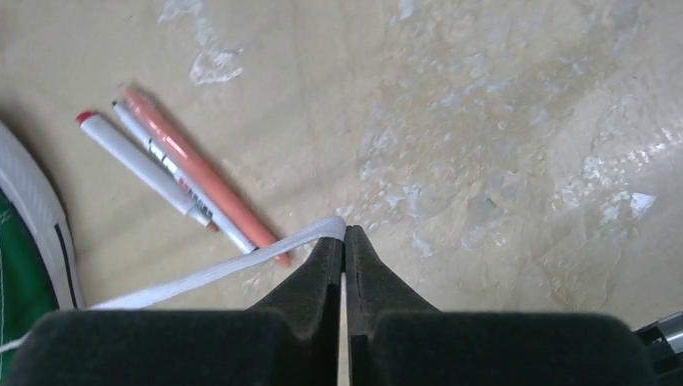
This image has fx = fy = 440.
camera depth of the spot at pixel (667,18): 185 millimetres
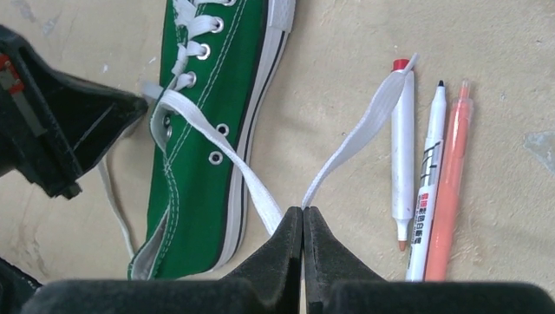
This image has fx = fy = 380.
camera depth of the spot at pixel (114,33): 332 millimetres
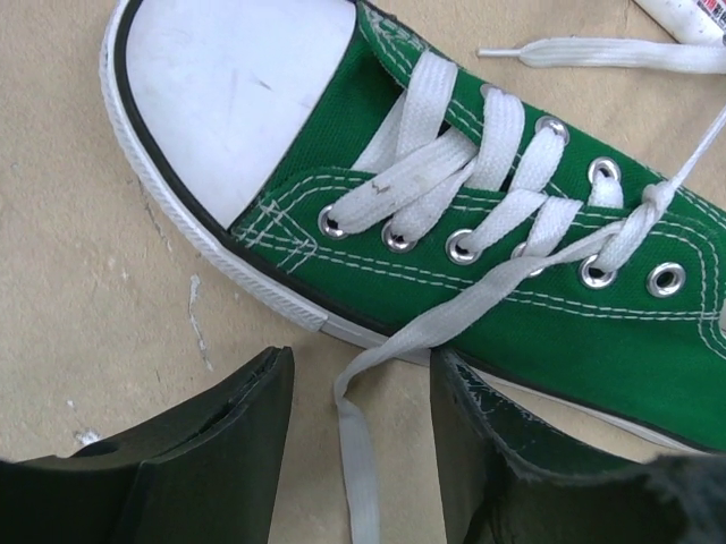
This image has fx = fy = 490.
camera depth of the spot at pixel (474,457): 77 millimetres
